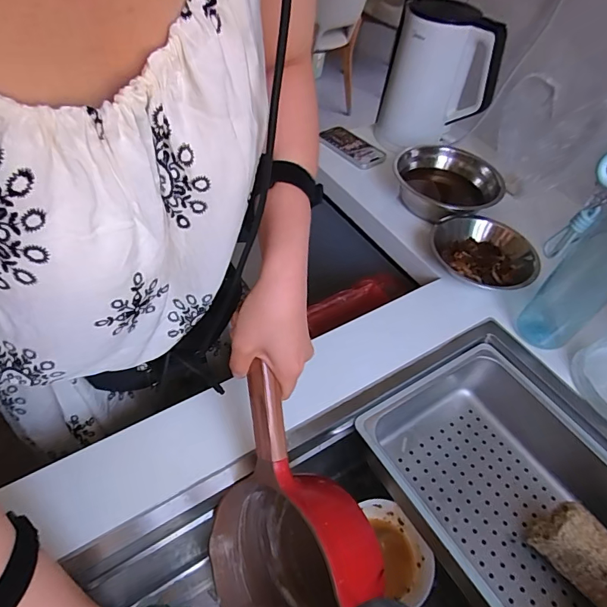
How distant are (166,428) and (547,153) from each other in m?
0.830

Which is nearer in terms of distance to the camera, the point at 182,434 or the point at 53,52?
the point at 53,52

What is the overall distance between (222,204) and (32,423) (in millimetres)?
423

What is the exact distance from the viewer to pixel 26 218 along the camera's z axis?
0.687ft

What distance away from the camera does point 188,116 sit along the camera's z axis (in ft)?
0.813

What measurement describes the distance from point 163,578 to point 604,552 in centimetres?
53.0

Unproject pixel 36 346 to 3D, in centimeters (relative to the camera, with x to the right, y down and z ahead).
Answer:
(-20.5, 3.3, 31.3)

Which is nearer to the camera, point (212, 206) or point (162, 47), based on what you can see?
point (162, 47)

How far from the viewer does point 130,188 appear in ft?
0.795

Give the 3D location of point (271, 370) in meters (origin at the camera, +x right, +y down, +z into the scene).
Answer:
(-0.030, 0.064, 0.391)

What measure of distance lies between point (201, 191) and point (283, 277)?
0.110m

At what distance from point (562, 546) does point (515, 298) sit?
0.331m

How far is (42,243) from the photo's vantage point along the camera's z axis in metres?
0.220

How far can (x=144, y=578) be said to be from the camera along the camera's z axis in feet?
1.605

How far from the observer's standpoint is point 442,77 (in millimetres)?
818

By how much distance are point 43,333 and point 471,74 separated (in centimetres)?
84.6

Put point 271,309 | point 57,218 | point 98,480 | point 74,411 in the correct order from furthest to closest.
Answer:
point 74,411
point 98,480
point 271,309
point 57,218

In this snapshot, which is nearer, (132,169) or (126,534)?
(132,169)

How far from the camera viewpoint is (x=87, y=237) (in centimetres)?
23.3

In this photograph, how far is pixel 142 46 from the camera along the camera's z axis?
0.214 metres

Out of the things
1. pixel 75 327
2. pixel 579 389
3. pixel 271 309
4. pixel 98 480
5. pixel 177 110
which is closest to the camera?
pixel 177 110

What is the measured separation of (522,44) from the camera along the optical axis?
82.5 centimetres

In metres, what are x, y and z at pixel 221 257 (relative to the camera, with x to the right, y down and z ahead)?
(-0.070, -0.039, 0.354)
